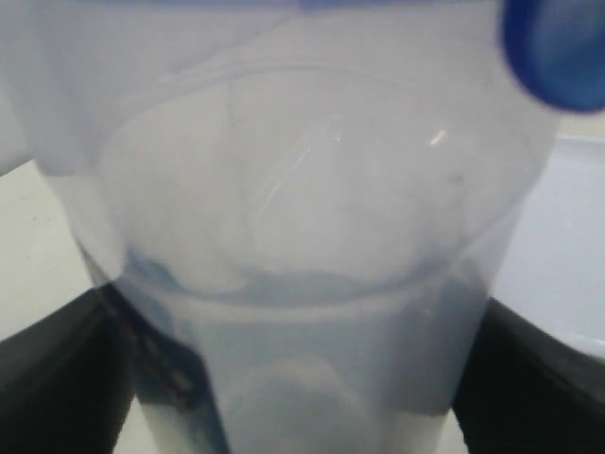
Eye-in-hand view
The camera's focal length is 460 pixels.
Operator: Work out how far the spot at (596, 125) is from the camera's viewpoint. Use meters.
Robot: 0.344 meters
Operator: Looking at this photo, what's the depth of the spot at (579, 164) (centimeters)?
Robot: 30.0 centimeters
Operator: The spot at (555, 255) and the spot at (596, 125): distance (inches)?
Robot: 6.5 inches
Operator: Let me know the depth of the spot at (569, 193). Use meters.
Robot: 0.275 meters
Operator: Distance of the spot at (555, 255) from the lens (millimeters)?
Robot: 232 millimeters
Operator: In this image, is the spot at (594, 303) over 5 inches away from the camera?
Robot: yes
